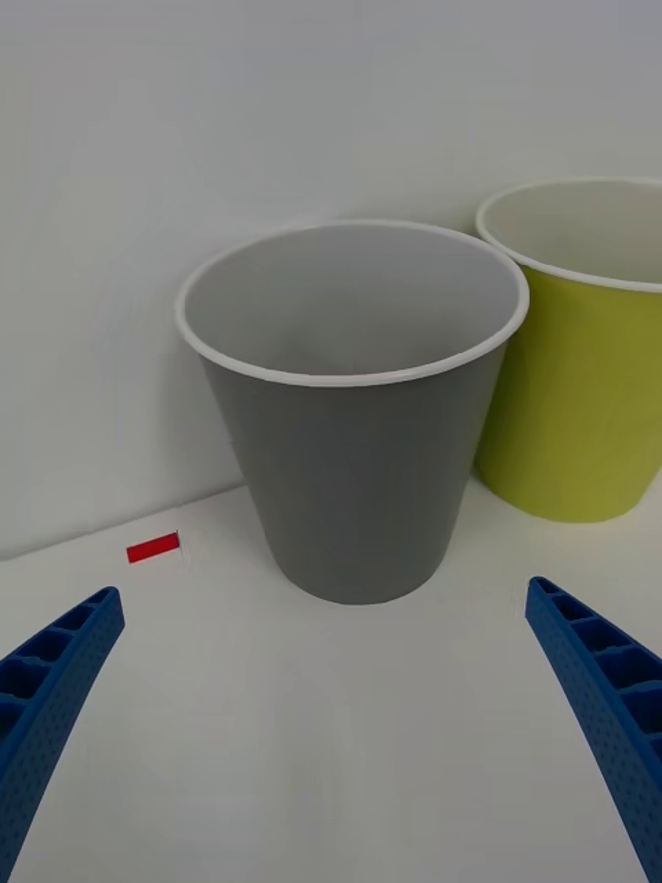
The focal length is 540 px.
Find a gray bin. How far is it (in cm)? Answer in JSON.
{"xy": [356, 414], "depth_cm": 26.7}
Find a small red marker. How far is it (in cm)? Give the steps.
Location: (153, 548)
Edge pixels: (127, 556), (180, 540)
Apparent size = sqrt((180 - 127)^2 + (556 - 540)^2) = 55 px
Physical size ≈ 4.6 cm
Depth = focal length * physical size / apparent size = 540 * 4.6 / 55 = 45.2 cm
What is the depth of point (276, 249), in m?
0.392
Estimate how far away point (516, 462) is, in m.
0.451
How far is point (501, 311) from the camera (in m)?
0.336
